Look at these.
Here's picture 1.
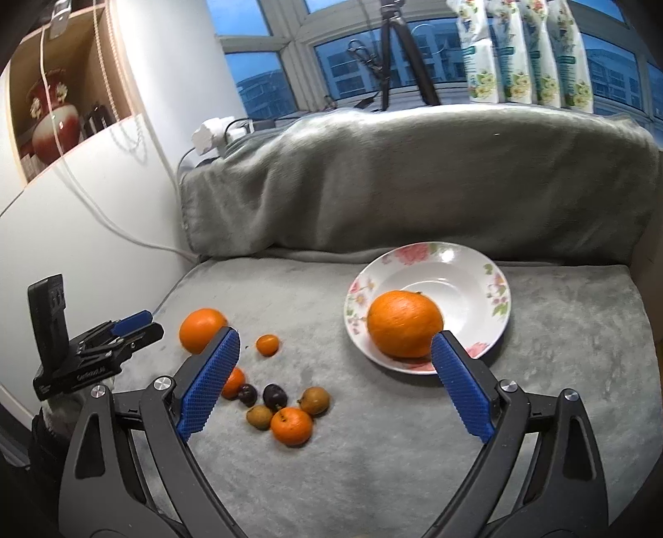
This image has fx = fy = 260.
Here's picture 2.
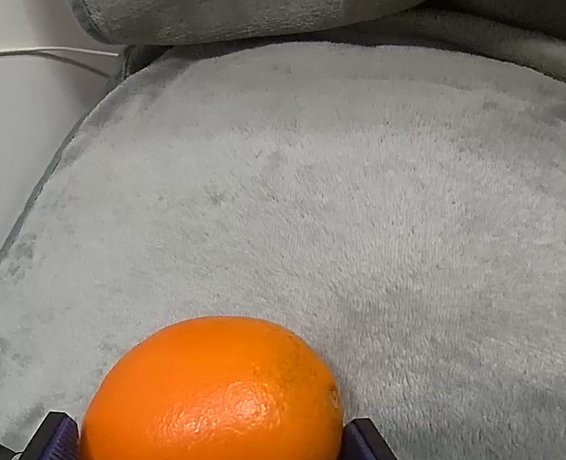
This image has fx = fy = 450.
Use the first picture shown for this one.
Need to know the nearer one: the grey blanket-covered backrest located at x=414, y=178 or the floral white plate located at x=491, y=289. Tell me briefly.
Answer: I'd say the floral white plate.
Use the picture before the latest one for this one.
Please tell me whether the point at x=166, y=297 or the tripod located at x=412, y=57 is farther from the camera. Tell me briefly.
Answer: The point at x=166, y=297, it's more distant.
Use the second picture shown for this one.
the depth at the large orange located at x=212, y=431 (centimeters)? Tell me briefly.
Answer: 9.2 centimeters, roughly.
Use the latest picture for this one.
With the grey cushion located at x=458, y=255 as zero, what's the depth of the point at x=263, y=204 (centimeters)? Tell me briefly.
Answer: Approximately 4.5 centimeters.
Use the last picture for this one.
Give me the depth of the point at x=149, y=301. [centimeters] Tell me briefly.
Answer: It's about 18.6 centimeters away.
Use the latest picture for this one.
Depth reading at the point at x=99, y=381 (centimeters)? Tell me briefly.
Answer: Around 17.4 centimeters.
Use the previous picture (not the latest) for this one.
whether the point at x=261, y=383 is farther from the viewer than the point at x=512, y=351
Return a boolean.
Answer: True
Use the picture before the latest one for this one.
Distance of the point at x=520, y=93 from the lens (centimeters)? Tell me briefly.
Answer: Its depth is about 26.2 centimeters.
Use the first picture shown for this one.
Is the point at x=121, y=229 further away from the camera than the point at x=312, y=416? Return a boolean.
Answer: True
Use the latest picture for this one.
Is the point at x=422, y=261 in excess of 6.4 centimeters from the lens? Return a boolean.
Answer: True
